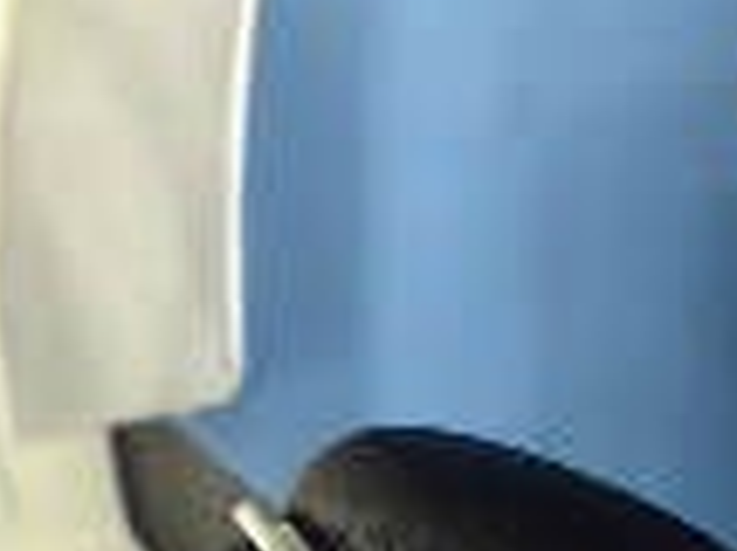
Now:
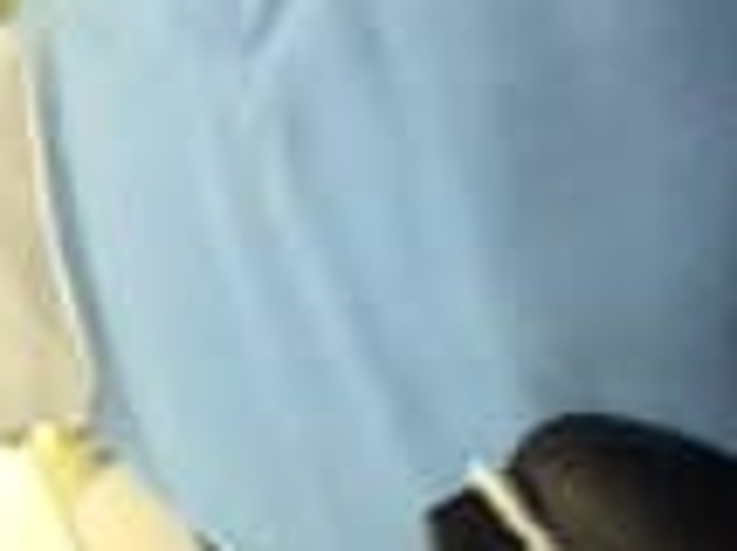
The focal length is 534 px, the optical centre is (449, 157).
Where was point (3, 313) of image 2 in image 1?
[161, 276]
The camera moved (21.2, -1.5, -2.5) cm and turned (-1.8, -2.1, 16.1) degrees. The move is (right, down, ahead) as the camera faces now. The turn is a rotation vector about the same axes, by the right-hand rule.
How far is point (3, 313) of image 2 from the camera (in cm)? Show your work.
Match in image 1: (161, 276)
Lens distortion: too large to triangulate
Depth ≈ 33.1 cm
